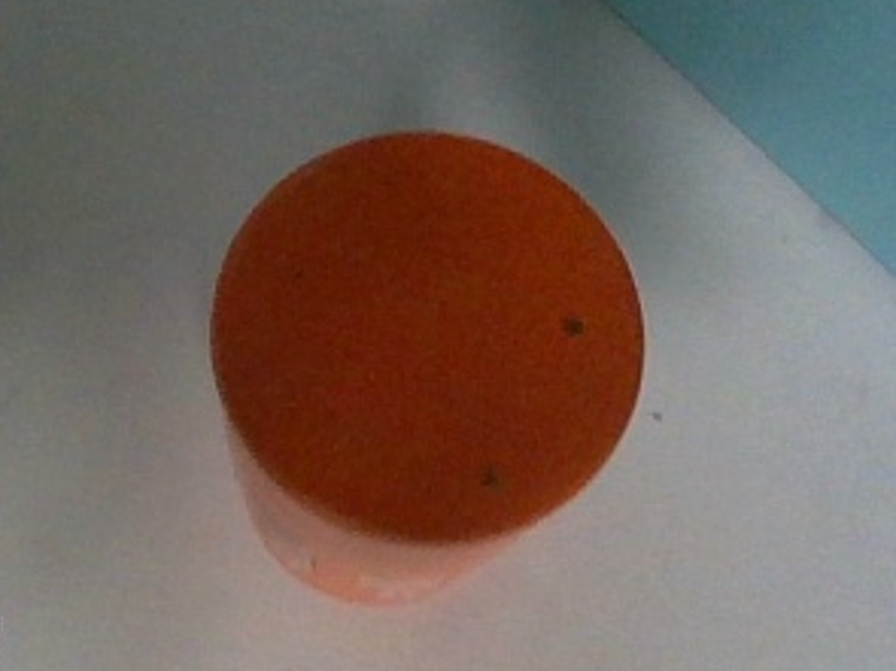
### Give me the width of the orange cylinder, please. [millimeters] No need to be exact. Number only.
46

